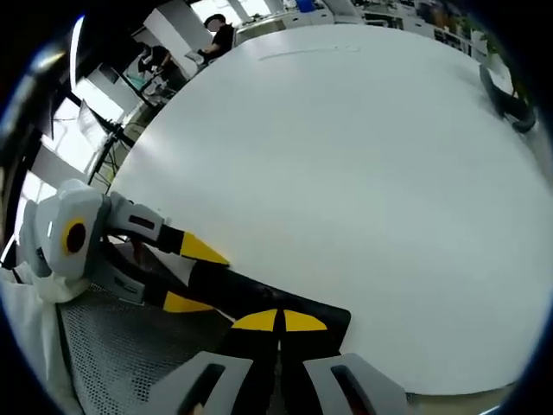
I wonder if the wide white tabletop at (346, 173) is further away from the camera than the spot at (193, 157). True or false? False.
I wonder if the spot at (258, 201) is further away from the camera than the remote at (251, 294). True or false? True.
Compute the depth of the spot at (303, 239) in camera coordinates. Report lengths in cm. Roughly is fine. Around 15 cm.
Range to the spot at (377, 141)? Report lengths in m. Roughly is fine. Around 0.16 m.
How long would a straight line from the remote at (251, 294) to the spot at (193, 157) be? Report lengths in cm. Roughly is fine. Around 24 cm.
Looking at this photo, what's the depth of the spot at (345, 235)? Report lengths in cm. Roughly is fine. Around 14 cm.
